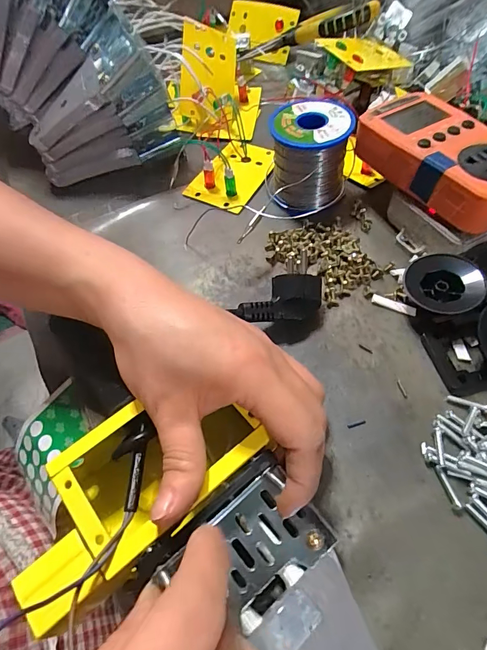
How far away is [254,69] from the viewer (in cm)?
46.5

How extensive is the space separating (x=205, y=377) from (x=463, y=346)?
17.8 cm

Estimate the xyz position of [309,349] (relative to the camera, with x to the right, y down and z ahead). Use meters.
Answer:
(0.045, 0.017, 0.254)

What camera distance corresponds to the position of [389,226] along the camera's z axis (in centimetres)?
31.1

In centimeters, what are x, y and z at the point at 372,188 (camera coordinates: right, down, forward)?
(11.5, -12.1, 33.6)

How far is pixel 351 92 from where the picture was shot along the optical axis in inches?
15.03

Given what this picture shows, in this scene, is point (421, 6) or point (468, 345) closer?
point (468, 345)

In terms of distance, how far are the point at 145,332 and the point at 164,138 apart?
0.864ft

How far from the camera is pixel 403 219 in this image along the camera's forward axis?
29.3 centimetres

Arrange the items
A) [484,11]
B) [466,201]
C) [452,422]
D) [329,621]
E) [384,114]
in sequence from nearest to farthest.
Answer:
[329,621] < [452,422] < [466,201] < [384,114] < [484,11]

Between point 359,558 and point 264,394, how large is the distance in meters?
0.101

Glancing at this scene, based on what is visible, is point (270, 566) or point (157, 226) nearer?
point (270, 566)

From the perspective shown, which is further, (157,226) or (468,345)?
(157,226)

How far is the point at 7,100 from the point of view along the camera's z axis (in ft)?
1.255

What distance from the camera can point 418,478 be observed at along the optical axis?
207 millimetres

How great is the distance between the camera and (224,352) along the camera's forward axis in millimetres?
166

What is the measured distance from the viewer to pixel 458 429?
0.215 metres

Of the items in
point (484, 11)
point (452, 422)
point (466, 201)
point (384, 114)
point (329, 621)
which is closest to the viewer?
point (329, 621)

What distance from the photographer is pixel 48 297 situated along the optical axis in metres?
0.199

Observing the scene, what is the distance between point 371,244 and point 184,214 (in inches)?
6.33

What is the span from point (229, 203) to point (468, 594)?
31.0cm

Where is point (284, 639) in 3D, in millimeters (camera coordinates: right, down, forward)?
(17, 133, 159)

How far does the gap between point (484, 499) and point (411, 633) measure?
0.074 metres
